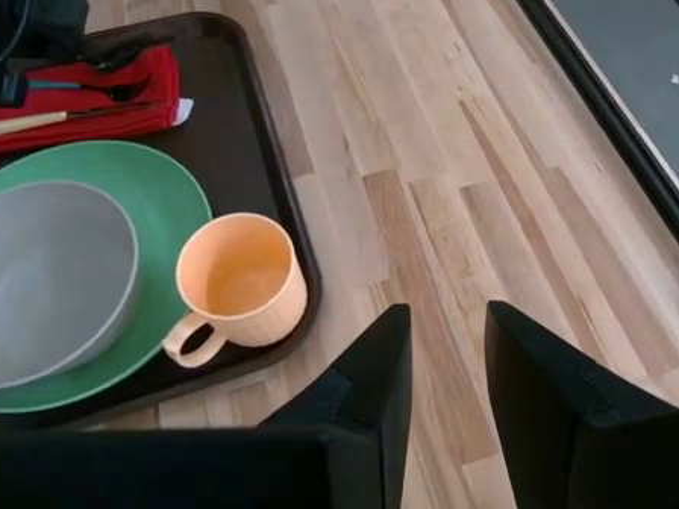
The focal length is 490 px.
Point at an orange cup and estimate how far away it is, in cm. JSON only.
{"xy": [240, 271], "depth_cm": 41.9}
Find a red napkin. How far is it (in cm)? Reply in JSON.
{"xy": [155, 64], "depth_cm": 55.8}
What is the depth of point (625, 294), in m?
0.46
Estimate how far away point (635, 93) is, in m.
1.76
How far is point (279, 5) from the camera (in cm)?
63.7
